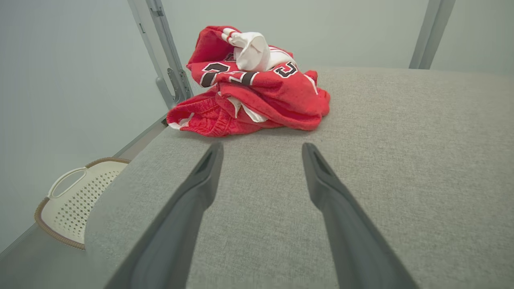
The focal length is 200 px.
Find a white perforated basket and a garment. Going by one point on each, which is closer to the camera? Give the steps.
White perforated basket: pixel (74, 198), depth ≈ 54.6 cm
Garment: pixel (253, 84), depth ≈ 23.6 cm
Depths: 23.6 < 54.6
Closer to the camera: garment
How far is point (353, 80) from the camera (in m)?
0.363
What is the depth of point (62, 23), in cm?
54.1
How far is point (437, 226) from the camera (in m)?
0.158
